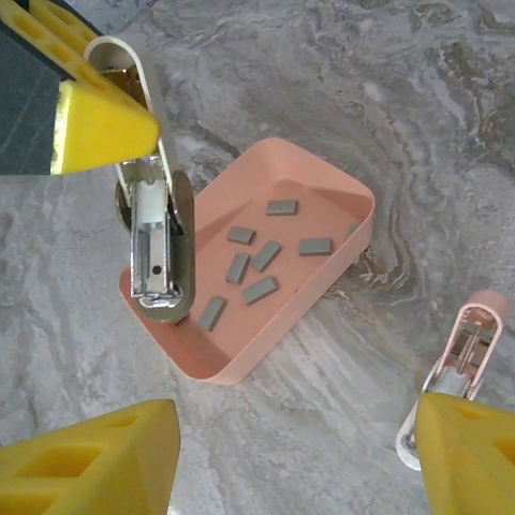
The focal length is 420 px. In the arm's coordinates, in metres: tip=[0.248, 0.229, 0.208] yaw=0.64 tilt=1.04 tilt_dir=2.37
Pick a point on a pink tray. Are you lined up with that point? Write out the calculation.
Pink tray: pixel (275, 171)
Where the gripper would land if lowered vertically: (384, 485)
Error right in the image ≈ -0.063 m
Error up in the image ≈ 0.252 m
Image right, in the arm's axes = (cos(yaw), sin(yaw)) = (cos(0.64), sin(0.64)) = (0.802, 0.597)
Image up, in the arm's axes = (-sin(yaw), cos(yaw)) = (-0.597, 0.802)
Move = error right × image right + error up × image up = -0.063 × (0.802, 0.597) + 0.252 × (-0.597, 0.802) = (-0.201, 0.164) m
Target = tip + move = (0.248, 0.229) + (-0.201, 0.164) = (0.047, 0.393) m
Distance to move = √((-0.201)² + 0.164²) = 0.259 m
Lined up (within 0.02 m)? 0.259 ≥ 0.02, so no
